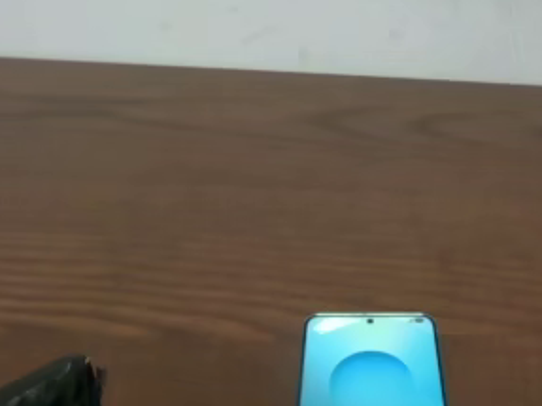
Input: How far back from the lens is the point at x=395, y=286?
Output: ~14.0 inches.
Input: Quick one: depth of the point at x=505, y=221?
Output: ~15.8 inches.
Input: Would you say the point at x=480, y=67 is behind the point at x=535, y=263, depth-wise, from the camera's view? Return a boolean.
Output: True
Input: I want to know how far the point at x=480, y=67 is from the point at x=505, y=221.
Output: ~9.4 inches.
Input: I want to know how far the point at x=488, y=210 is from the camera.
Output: ~16.2 inches.
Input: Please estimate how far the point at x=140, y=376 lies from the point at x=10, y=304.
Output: ~3.7 inches.
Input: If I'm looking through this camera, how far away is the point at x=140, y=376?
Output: ~12.4 inches.
